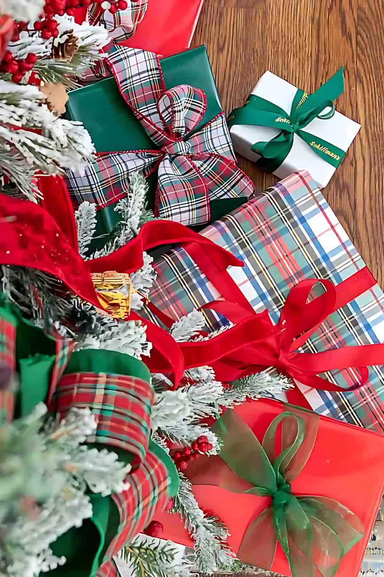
(1) Width across the green glossy gift box at 132,134, please. Answer in centimetres. Roughly is fine.
Solution: ~18cm
(2) Is the white gift box at 299,147 small enough across to fit a 4cm opening? (yes/no)
Solution: no
(3) Give the 3D distance separating the green glossy gift box at 132,134 and the white gift box at 299,147. Answer in centimetres. Roughly is fine.
Solution: ~18cm
